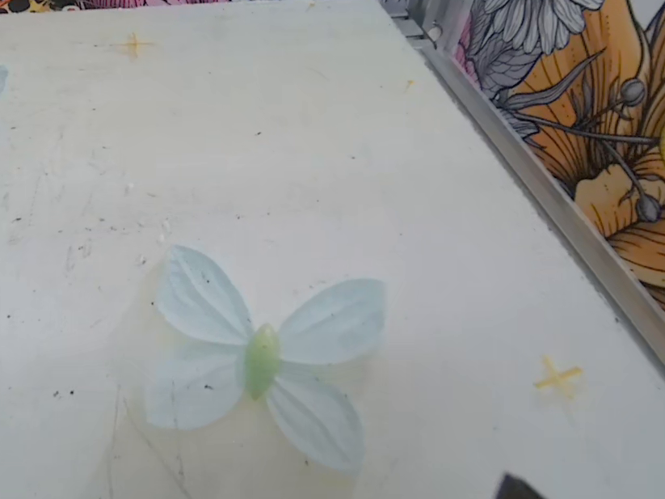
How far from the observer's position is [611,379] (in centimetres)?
26.7

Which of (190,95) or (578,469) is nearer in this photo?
(578,469)

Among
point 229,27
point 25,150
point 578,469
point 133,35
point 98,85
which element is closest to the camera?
point 578,469

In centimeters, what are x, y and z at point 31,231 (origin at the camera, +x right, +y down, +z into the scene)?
(-14.9, -0.7, 24.3)

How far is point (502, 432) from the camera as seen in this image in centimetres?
23.9

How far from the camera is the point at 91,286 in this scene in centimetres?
23.4

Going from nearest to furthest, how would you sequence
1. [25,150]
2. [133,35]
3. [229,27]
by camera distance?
1. [25,150]
2. [133,35]
3. [229,27]

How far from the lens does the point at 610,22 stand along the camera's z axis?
36.4cm

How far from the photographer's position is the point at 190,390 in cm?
21.7

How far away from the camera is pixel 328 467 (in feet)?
0.700

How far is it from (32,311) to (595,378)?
24.3 centimetres

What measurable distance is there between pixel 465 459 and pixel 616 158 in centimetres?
23.3

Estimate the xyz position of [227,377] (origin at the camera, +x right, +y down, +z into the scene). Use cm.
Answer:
(-4.5, 4.9, 22.4)

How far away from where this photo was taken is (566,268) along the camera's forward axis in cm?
30.2

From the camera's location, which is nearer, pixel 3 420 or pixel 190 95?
pixel 3 420

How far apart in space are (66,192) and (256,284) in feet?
0.367

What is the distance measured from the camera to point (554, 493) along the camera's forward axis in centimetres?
22.9

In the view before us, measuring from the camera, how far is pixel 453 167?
0.334 m

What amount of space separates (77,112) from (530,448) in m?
0.279

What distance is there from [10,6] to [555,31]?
40.3 centimetres

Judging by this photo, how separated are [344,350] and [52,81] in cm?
24.0

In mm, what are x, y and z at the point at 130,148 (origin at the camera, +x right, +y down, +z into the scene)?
(-117, -54, 291)

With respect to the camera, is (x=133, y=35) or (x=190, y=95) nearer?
(x=190, y=95)
